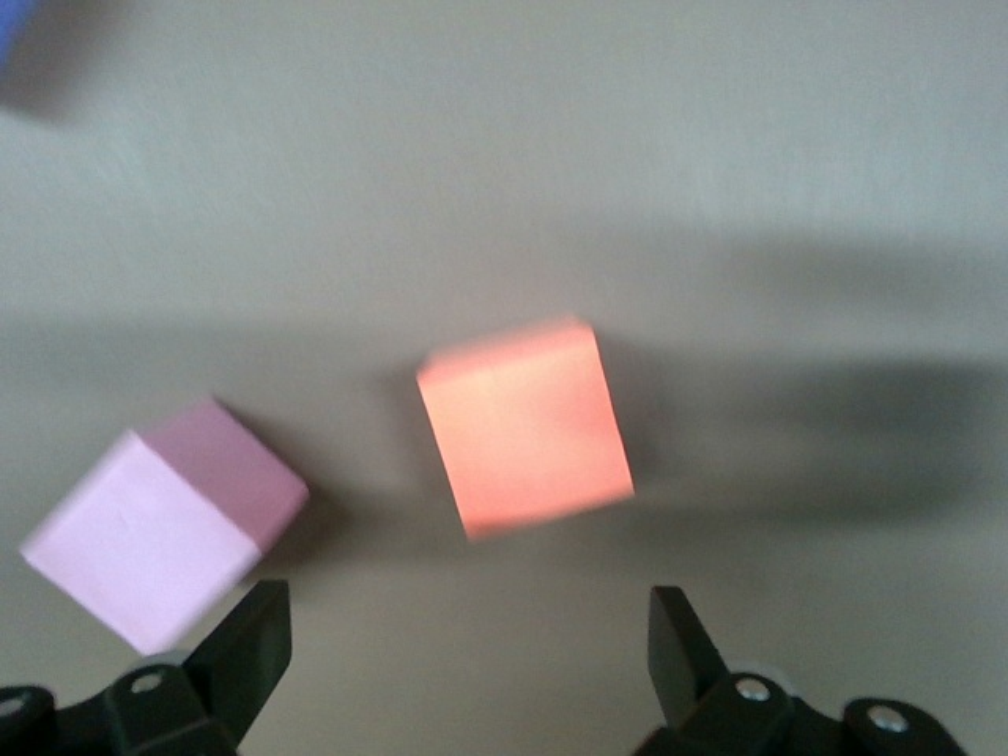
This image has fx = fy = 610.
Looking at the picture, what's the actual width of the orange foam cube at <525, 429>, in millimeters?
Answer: 61
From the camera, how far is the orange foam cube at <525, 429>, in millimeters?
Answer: 210
